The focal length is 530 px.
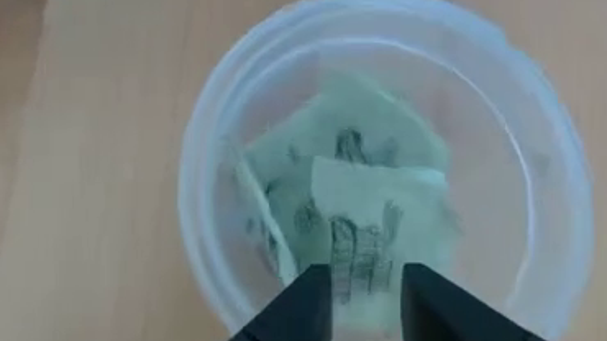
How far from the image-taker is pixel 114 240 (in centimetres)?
16.7

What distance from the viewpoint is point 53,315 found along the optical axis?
6.22 inches

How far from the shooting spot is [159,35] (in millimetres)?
187

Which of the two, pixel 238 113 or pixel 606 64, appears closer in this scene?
pixel 238 113

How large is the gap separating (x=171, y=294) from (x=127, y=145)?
51 millimetres

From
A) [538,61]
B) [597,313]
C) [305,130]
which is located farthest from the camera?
[538,61]

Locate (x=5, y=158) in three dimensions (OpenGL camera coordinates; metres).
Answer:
(-0.094, 0.004, -0.166)

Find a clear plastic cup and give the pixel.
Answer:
(386, 205)

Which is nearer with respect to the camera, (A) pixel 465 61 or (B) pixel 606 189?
(A) pixel 465 61

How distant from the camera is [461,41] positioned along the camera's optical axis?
15.2 cm

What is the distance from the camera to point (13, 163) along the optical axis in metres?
0.17

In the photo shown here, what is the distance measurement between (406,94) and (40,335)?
0.13 metres

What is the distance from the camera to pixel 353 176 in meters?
0.16

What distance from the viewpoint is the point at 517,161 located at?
15.6 centimetres

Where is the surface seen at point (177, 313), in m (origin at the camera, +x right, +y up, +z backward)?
(-0.040, -0.045, -0.166)

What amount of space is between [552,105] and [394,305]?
0.07 metres

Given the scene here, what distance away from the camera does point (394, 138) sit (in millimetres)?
165

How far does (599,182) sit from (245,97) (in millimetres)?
151
